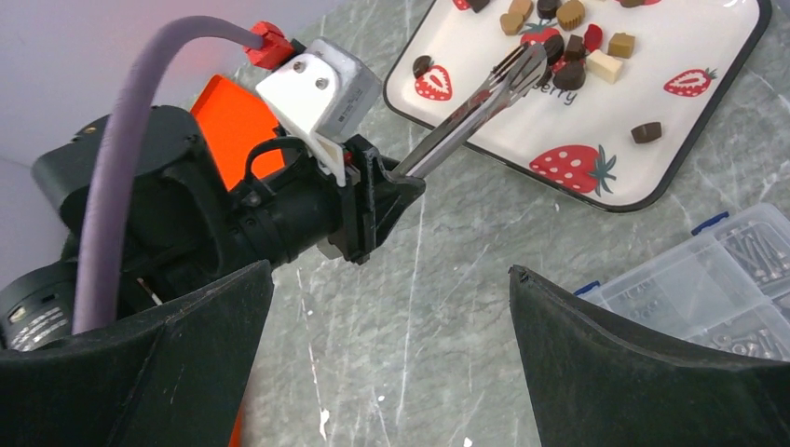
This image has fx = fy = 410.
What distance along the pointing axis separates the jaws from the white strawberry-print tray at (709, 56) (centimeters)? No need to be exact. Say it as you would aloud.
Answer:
thirty-one centimetres
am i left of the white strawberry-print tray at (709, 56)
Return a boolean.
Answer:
true
